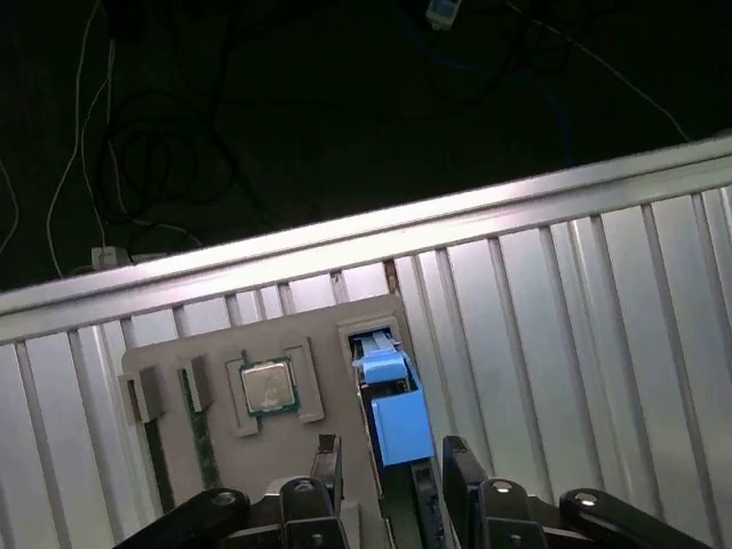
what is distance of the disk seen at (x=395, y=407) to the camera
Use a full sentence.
The distance from the camera to the disk seen at (x=395, y=407) is 17.4cm.
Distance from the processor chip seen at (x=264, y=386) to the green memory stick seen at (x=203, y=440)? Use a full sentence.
The distance separating the green memory stick seen at (x=203, y=440) and the processor chip seen at (x=264, y=386) is roughly 5.6cm.
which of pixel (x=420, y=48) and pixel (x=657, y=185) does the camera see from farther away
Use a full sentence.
Of pixel (x=420, y=48) and pixel (x=657, y=185), the more remote from the camera is pixel (x=420, y=48).
